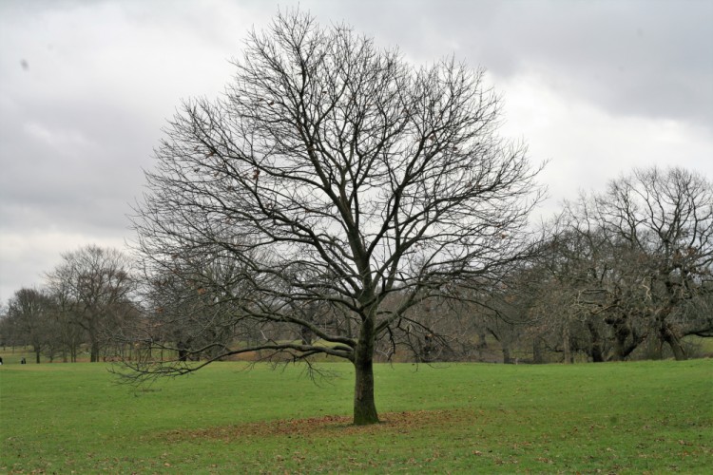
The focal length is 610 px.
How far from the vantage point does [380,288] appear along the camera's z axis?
17.1 m

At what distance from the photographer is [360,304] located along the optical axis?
16578mm

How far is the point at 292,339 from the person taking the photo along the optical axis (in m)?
21.0

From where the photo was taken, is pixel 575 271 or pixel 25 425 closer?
pixel 25 425

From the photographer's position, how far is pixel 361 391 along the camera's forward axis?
1770 centimetres

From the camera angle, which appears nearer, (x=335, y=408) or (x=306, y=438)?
(x=306, y=438)

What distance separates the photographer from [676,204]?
4222 cm

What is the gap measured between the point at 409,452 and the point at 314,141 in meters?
8.10

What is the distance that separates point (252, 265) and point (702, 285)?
22.2 m

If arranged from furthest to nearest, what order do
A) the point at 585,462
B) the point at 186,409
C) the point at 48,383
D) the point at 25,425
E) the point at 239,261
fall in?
1. the point at 48,383
2. the point at 186,409
3. the point at 25,425
4. the point at 239,261
5. the point at 585,462

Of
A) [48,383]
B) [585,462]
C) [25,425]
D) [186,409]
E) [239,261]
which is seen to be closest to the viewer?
[585,462]

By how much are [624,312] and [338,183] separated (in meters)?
22.7

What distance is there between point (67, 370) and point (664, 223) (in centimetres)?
4544

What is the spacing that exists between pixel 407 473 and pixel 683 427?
8221 mm

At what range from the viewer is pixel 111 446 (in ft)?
54.3

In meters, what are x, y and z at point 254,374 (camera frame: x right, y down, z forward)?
(-6.77, 9.10, 40.16)

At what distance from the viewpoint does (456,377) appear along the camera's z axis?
111 ft

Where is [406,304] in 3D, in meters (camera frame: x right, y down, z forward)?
(1.31, 1.76, 15.91)

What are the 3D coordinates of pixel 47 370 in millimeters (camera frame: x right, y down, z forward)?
(-23730, 10243, 46469)

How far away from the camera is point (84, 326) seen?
65.3 metres

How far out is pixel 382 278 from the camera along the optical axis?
15.4 m

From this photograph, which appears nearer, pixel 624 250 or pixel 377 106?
pixel 377 106

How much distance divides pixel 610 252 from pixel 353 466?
122ft
